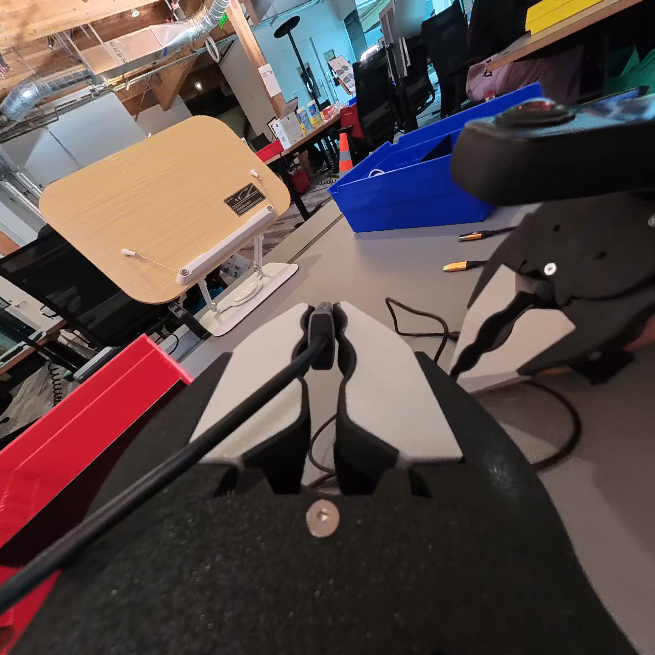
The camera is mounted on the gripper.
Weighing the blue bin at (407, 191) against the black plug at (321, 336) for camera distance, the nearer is the black plug.
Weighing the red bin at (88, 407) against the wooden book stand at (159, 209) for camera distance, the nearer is the red bin.
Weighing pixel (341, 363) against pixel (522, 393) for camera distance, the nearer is pixel (341, 363).
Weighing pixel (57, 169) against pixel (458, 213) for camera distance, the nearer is pixel (458, 213).
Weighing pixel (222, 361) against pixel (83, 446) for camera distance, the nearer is pixel (222, 361).
